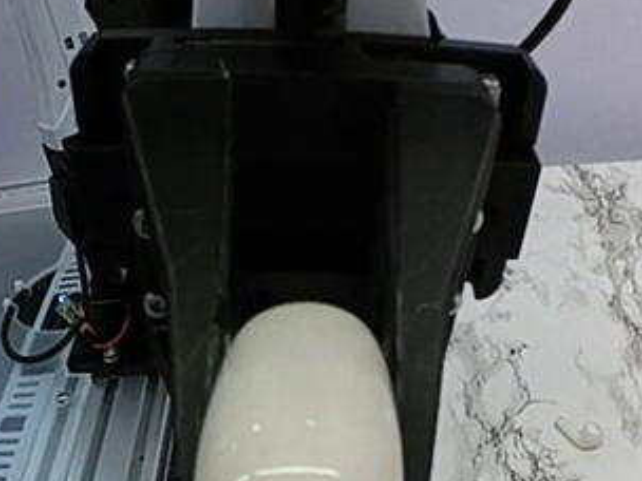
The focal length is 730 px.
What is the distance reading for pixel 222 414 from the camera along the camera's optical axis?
0.080m

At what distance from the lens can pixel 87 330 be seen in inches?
19.70

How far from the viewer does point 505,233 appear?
0.165m

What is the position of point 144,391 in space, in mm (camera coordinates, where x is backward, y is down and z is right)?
(-474, 102, -119)

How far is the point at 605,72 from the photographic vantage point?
2.302 ft

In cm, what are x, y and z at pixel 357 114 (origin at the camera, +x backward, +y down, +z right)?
(-14.1, -2.4, 0.7)

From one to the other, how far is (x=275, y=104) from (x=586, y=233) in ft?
1.652

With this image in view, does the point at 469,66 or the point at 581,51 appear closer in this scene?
the point at 469,66

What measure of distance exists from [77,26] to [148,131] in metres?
0.339

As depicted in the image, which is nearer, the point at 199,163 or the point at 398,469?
the point at 398,469

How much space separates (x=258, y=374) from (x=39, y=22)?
40.7cm

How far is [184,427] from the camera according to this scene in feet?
0.320

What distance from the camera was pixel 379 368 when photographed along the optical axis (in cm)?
9.0

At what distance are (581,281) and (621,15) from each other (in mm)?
310

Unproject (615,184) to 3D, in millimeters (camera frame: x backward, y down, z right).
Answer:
(-650, -56, 278)

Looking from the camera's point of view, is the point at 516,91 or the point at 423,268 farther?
the point at 516,91

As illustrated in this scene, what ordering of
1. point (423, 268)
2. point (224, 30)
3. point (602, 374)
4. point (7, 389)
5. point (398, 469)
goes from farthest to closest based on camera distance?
point (7, 389) > point (602, 374) > point (224, 30) > point (423, 268) > point (398, 469)

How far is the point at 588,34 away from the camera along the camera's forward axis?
680mm

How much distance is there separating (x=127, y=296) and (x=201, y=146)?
0.413 m

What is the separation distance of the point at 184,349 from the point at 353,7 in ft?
0.288

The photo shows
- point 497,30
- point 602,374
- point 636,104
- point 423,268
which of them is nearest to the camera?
point 423,268

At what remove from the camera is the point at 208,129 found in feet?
0.406

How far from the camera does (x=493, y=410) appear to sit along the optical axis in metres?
0.434
